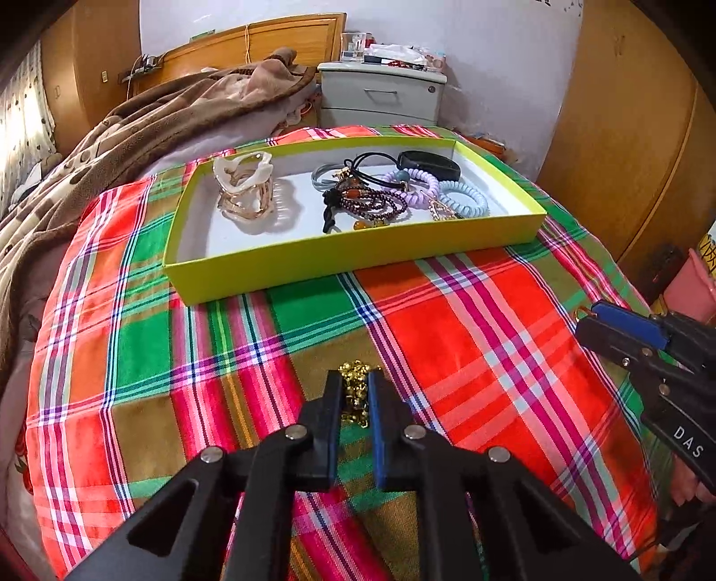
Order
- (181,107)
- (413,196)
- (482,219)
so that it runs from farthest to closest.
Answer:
(181,107), (413,196), (482,219)

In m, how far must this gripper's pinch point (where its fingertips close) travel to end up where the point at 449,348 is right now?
0.05

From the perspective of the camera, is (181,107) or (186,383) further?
(181,107)

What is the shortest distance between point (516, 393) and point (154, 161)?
1.964ft

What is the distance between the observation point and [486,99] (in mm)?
882

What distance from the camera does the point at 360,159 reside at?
0.23 meters

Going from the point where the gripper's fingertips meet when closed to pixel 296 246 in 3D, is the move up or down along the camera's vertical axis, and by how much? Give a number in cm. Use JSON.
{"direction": "up", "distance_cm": 6.6}

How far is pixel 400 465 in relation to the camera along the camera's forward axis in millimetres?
66

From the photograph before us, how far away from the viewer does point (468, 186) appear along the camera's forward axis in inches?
9.21

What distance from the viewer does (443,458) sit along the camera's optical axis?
63mm

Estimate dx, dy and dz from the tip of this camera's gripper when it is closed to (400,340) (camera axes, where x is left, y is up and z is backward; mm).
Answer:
(-24, 18, -11)

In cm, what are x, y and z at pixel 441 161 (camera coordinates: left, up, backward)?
(-9.4, 15.8, -25.7)

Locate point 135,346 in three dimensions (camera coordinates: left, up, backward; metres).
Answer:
(0.133, -0.023, -0.127)

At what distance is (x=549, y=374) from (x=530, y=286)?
6.9 centimetres

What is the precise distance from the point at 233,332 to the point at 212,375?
0.089ft

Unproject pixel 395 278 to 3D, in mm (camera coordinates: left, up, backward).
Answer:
(-26, 18, -169)

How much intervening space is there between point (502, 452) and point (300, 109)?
97.8cm

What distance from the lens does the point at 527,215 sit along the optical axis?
0.17 meters

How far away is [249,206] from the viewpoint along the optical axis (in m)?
0.17

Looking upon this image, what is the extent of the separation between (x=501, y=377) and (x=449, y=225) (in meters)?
0.09

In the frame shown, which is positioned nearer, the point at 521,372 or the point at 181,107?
the point at 521,372

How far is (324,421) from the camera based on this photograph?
0.08 meters

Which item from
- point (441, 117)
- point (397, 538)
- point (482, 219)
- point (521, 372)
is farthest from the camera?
point (441, 117)

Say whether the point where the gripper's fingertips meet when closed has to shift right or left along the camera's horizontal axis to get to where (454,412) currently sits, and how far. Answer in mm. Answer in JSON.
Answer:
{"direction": "right", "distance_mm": 49}

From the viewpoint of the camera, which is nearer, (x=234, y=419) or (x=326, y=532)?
(x=326, y=532)

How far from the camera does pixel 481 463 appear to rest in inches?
2.49

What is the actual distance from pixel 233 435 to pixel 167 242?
11.4cm
